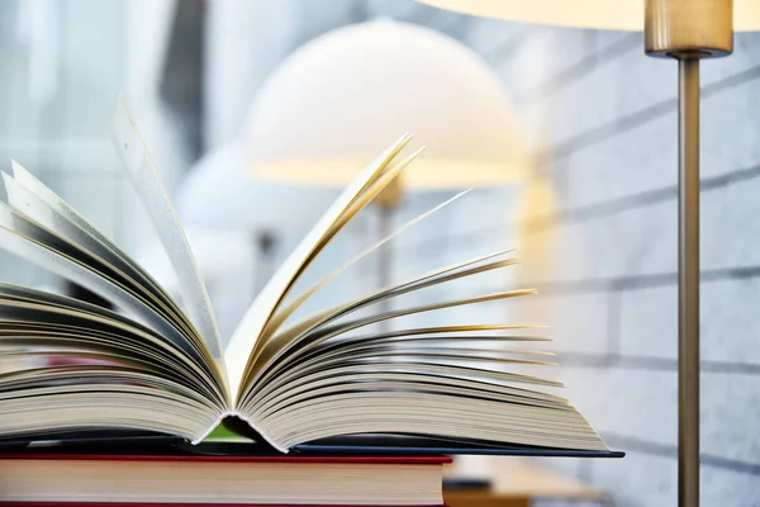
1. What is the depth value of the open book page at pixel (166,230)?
73.9 centimeters
